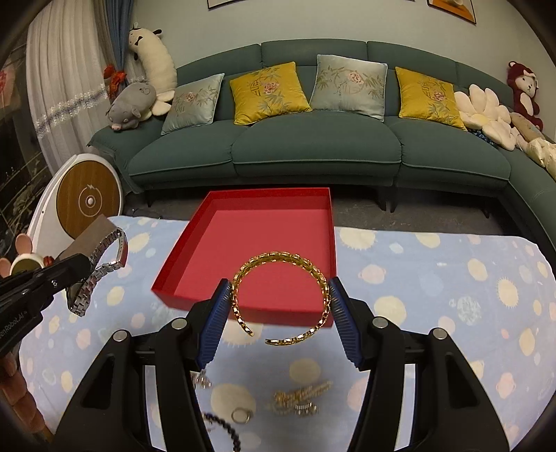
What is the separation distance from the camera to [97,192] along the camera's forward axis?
84.2 cm

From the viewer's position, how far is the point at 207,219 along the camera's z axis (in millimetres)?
406

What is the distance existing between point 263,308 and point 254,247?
149 millimetres

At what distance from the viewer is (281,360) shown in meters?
0.209

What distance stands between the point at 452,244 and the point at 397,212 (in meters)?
0.704

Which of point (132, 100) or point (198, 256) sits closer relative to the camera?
point (198, 256)

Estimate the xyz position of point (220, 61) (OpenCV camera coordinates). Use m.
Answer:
(-0.409, -1.152, 1.136)

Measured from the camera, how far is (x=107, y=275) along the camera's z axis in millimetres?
330

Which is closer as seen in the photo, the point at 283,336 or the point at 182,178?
the point at 283,336

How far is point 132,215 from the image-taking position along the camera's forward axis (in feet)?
3.615

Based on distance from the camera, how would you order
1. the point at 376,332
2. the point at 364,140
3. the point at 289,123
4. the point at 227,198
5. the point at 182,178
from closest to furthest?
the point at 376,332
the point at 227,198
the point at 364,140
the point at 289,123
the point at 182,178

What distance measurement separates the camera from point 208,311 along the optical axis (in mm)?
78

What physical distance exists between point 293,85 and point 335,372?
1.248 metres

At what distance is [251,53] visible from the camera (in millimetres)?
1087

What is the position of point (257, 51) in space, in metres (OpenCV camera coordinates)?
(-0.142, -1.168, 1.083)

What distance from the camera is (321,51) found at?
996mm

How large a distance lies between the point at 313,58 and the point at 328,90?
0.337m

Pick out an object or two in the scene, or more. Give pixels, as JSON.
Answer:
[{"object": "dark beaded strand", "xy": [226, 428]}, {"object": "gold open bangle", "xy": [278, 296]}]
